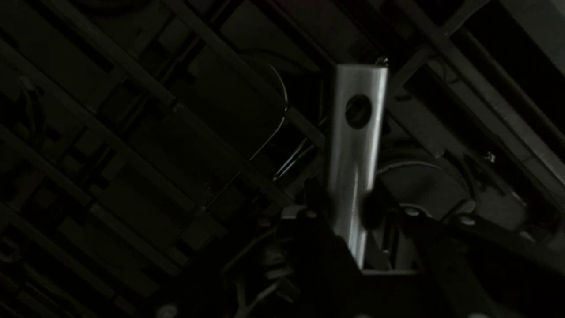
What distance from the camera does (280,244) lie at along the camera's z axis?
11.8 centimetres

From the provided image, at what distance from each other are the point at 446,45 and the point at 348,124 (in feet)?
0.402

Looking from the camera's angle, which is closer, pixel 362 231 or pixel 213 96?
pixel 362 231

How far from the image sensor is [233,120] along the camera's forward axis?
25.9 cm

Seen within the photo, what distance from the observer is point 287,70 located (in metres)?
0.275

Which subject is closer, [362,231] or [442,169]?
[362,231]

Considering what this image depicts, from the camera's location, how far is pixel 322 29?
0.876ft

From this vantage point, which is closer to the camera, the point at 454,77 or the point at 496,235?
the point at 496,235

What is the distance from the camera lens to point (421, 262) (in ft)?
0.308

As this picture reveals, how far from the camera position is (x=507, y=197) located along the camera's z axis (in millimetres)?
296

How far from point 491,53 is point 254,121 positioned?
0.191 metres

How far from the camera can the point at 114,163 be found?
0.996 feet

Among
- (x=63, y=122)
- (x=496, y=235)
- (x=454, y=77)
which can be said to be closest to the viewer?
(x=496, y=235)

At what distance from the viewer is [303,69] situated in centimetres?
27.5

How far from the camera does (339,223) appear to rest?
152 millimetres

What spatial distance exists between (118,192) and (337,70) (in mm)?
225

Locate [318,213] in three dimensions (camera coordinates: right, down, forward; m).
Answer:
(0.014, 0.021, 0.129)

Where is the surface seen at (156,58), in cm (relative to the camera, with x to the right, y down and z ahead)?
(-10.9, -8.7, 27.4)

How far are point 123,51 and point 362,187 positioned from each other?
7.15 inches

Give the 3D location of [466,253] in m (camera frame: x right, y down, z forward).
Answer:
(0.065, 0.034, 0.117)

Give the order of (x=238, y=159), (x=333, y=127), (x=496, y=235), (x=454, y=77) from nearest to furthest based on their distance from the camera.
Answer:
(x=496, y=235)
(x=333, y=127)
(x=238, y=159)
(x=454, y=77)

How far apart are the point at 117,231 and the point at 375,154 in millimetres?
199

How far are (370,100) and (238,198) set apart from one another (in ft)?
0.582
